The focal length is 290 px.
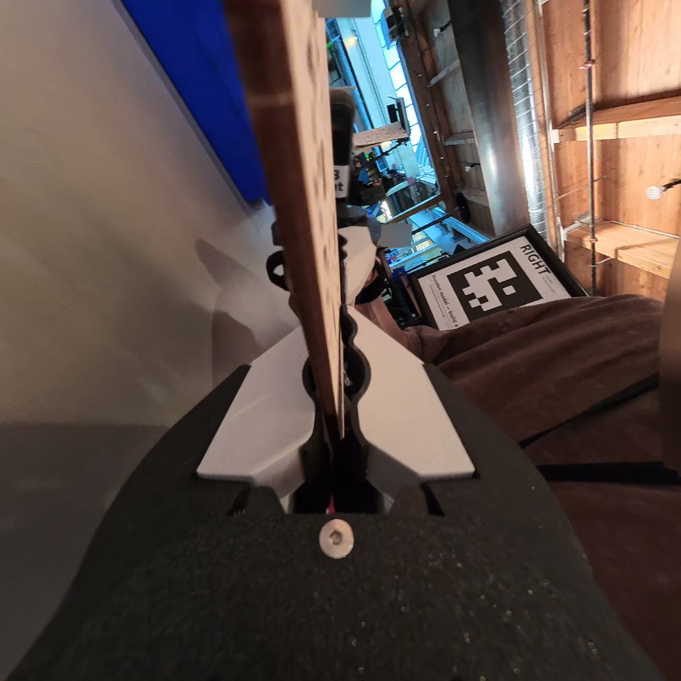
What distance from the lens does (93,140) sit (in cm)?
18.7

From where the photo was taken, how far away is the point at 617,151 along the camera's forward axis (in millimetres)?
2953

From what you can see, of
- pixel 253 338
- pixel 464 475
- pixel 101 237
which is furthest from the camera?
pixel 253 338

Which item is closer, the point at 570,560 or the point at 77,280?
the point at 570,560

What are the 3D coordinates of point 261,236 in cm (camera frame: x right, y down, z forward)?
(-11.0, -14.4, 39.5)

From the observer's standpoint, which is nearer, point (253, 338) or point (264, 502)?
point (264, 502)

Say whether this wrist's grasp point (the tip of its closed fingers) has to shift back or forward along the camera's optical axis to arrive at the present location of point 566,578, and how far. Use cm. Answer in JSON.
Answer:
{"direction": "back", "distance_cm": 10.4}

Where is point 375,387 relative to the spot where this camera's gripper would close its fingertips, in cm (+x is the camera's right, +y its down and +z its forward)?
(1.1, 2.9, -6.5)

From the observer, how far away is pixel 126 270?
0.172 meters

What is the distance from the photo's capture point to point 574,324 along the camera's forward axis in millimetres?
349

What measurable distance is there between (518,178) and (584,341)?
4.321 metres

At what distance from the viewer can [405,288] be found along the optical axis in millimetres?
2890

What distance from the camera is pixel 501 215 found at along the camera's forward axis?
396.8 cm

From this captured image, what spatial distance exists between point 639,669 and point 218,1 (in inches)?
19.08

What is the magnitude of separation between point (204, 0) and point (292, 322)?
337 mm

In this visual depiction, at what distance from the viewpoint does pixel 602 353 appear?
0.308 m

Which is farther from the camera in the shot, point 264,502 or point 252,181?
point 252,181

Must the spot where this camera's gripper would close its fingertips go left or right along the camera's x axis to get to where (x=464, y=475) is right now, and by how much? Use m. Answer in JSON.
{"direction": "right", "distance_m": 0.028}

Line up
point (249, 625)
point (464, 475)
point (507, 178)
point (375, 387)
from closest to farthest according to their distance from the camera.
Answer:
point (249, 625) → point (464, 475) → point (375, 387) → point (507, 178)

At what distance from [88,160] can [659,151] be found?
4.226 meters

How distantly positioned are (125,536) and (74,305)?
5.19 inches

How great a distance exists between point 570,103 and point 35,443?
4855mm

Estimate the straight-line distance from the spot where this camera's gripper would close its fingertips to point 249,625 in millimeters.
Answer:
125

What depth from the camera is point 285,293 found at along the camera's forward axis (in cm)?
39.3

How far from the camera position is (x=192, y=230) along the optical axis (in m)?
0.251

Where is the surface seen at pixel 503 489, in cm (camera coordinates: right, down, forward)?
(3.5, 3.2, 6.1)

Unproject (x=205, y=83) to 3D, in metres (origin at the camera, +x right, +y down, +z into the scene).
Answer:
(-0.154, -0.292, 0.325)
